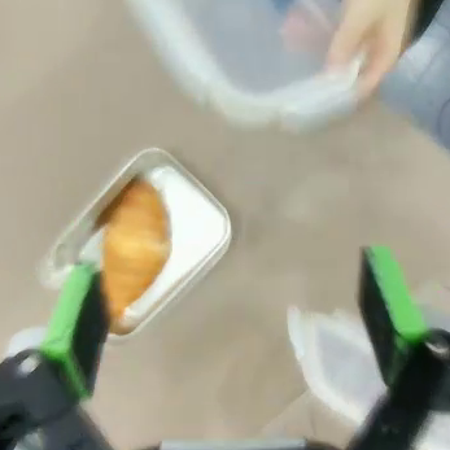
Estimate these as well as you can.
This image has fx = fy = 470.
The physical width of the croissant seen at (136, 234) comes out to seven centimetres.
From one end to the other, the croissant seen at (136, 234) is roughly thirteen centimetres.
